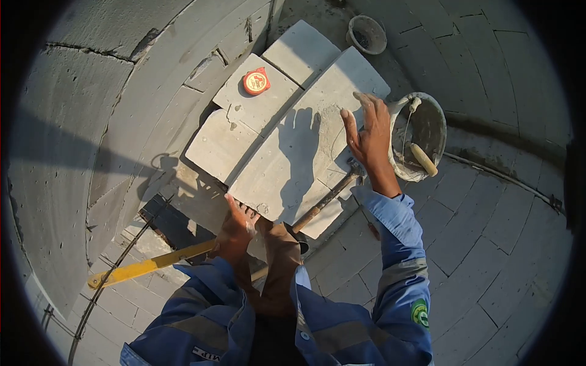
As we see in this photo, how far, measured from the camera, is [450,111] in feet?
2.720

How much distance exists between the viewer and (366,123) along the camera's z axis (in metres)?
0.306

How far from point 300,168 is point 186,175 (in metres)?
0.766

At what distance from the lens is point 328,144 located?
1.775ft

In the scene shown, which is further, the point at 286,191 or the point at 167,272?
the point at 167,272

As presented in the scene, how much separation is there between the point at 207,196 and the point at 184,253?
1.386ft

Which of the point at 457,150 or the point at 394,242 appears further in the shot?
the point at 457,150

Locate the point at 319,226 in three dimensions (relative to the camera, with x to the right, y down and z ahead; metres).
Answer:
(0.110, 0.160, 0.729)

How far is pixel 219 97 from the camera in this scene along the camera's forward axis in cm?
50.0

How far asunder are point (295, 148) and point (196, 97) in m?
0.359

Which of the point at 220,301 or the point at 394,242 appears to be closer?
the point at 394,242

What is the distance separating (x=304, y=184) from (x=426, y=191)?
808 millimetres

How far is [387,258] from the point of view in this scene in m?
0.331

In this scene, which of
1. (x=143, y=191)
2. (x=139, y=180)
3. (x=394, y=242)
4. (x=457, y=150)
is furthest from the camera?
(x=457, y=150)

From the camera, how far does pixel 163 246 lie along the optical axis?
0.973m

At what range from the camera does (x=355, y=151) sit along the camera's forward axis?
34.0 centimetres

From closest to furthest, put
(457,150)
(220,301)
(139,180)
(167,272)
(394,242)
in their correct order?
(394,242) → (220,301) → (139,180) → (457,150) → (167,272)

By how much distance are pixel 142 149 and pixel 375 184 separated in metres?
0.549

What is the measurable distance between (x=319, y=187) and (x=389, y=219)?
0.371 m

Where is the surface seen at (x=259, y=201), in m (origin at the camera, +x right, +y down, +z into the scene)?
(-0.098, 0.046, 0.567)

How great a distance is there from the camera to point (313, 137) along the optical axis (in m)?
0.524

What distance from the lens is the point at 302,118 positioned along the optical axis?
0.498m

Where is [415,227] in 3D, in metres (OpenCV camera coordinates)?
(0.237, 0.079, 0.298)
